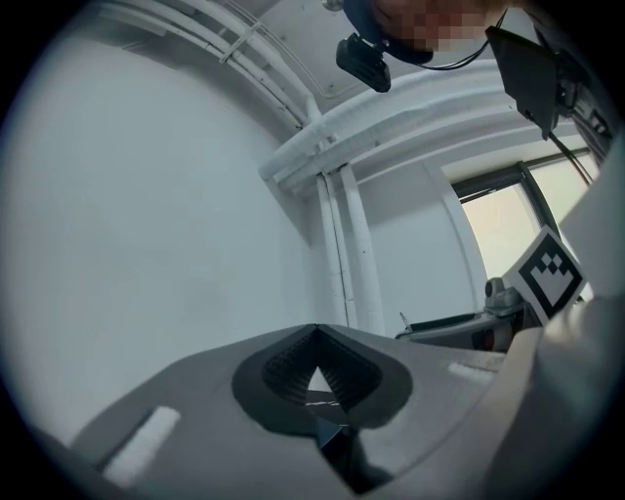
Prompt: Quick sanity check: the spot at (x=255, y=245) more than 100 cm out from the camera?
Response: no

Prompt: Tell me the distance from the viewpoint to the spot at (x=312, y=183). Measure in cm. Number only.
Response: 112.1

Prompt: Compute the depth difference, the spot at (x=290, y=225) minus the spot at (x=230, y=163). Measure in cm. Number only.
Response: 33.6

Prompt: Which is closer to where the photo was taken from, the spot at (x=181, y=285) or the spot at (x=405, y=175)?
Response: spot at (x=181, y=285)

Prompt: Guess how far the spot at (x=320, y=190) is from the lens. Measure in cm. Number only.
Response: 97.6

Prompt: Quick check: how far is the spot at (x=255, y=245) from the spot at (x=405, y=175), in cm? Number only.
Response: 107.1

